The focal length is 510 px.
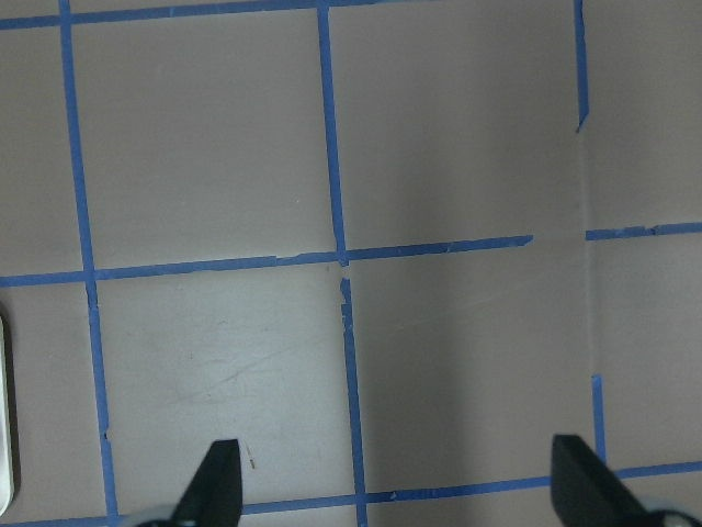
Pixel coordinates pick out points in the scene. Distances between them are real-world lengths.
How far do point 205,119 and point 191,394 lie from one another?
0.864 feet

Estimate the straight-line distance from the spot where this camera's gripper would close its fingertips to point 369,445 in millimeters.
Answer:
358

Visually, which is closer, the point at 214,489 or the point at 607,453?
the point at 214,489

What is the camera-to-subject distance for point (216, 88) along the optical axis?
0.479 metres

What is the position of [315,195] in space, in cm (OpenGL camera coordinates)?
(-3.7, 6.7, -48.6)

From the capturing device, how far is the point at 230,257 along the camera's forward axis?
0.487m

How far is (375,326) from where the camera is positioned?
0.493 meters

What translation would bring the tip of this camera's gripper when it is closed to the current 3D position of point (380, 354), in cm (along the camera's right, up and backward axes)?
(1.3, -2.9, -33.4)

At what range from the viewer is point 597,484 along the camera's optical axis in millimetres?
118

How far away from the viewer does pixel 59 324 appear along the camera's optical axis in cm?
48.4

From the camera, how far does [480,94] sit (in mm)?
487

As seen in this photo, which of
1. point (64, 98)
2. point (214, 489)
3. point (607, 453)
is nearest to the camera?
point (214, 489)

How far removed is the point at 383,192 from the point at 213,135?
6.68 inches

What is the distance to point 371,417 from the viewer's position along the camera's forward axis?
0.497 m

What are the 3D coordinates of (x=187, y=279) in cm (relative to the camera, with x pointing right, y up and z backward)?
(-16.0, -1.3, -48.6)

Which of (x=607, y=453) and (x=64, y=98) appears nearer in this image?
(x=64, y=98)

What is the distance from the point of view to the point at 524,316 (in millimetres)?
497

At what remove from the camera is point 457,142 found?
1.602 feet

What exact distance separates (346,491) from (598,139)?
0.421 m

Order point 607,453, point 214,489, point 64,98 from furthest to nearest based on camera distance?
point 607,453, point 64,98, point 214,489

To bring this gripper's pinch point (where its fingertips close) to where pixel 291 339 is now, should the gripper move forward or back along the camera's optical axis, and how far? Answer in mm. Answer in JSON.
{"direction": "forward", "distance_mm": 331}

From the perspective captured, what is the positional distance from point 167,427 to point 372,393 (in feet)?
0.659

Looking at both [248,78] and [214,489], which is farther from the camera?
[248,78]

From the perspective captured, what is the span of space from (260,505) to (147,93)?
0.409 m

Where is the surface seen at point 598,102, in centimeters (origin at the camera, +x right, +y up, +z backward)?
(23.6, 15.7, -49.1)

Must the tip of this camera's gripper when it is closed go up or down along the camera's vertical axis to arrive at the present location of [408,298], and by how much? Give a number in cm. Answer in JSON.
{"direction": "up", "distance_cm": 2.6}

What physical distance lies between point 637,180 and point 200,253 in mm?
429
